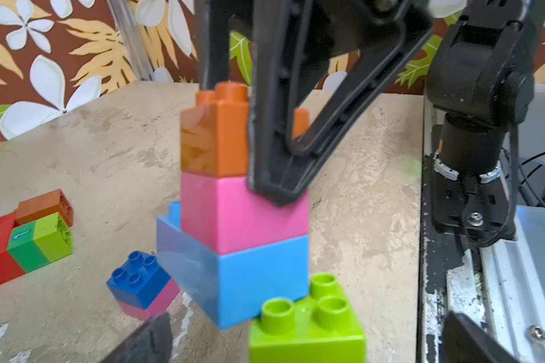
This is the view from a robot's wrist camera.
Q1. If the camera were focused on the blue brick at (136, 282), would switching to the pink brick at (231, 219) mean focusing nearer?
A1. yes

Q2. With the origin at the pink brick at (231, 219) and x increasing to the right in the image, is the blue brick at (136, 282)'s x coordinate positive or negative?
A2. negative

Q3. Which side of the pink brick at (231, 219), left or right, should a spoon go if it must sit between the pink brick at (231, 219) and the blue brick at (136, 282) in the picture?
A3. left

